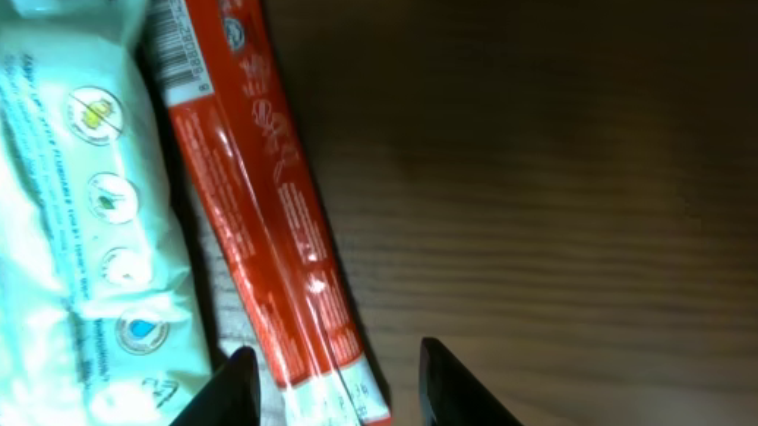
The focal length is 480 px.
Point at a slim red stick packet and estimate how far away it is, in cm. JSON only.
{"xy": [209, 56], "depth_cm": 11.4}
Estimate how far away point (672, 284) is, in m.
0.154
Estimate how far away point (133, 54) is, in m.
0.104
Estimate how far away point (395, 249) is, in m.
0.141
